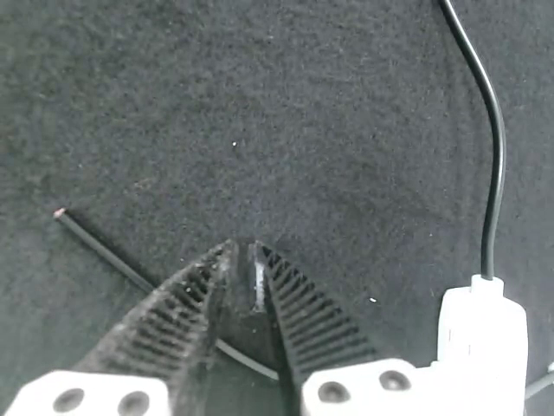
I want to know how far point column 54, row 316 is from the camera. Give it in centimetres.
11.5 cm.
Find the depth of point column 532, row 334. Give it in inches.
7.4 in.
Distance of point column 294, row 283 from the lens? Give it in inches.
4.2 in.
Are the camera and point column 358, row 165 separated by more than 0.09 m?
Yes.
